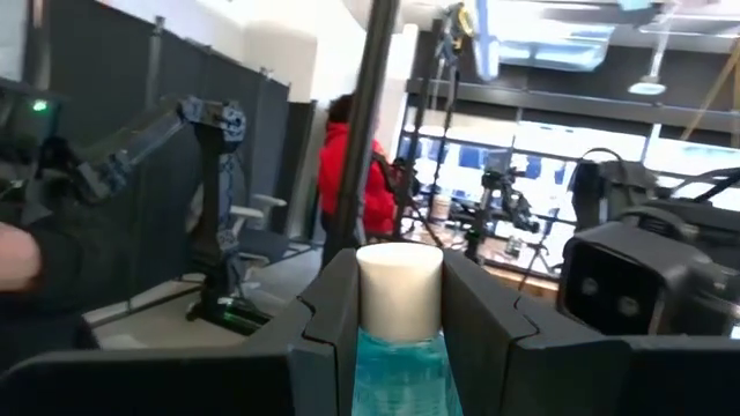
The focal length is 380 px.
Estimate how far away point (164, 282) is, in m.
2.60
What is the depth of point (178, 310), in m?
2.37
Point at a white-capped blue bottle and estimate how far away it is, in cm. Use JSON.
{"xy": [405, 386], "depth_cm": 9.6}
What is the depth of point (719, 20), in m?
2.92
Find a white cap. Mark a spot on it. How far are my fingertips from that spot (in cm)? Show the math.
Where the fingertips would meet: at (404, 269), depth ≈ 10.9 cm
White cap: at (399, 265), depth ≈ 9.1 cm
Forward = object depth - fingertip depth = 9.1 - 10.9 = -1.8 cm
Right of the fingertips ≈ -0.3 cm
Down from the fingertips ≈ -0.4 cm
Straight-line distance = sqrt(forward^2 + right^2 + down^2) = sqrt((-1.8)^2 + (-0.3)^2 + (-0.4)^2) = 1.9 cm
